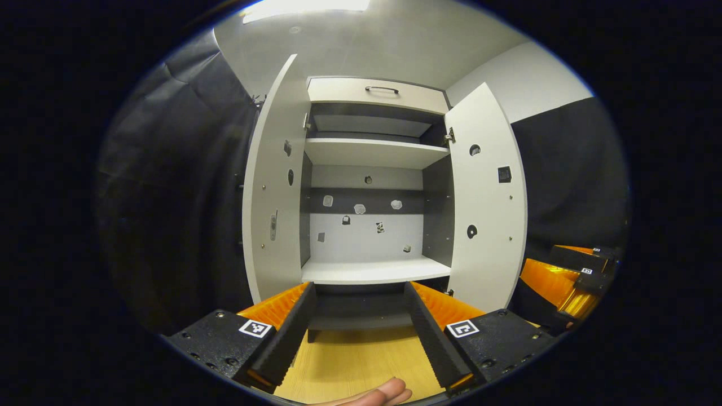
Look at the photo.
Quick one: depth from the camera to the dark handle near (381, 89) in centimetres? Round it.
51 cm
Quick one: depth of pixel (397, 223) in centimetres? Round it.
80 cm
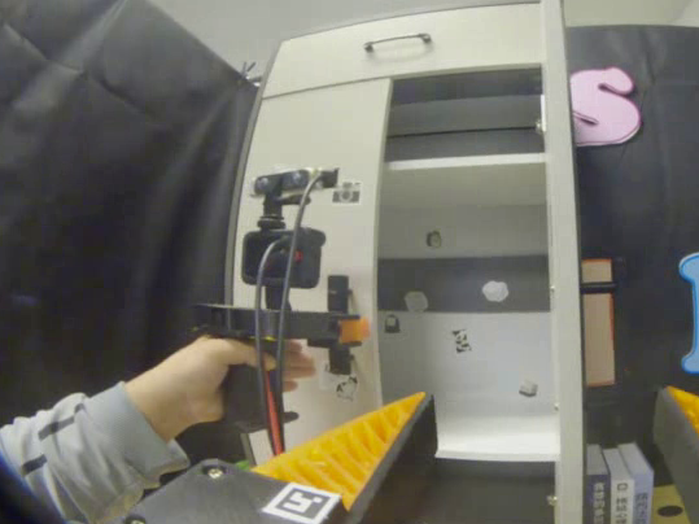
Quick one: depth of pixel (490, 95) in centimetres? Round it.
61 cm
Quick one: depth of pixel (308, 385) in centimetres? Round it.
60 cm
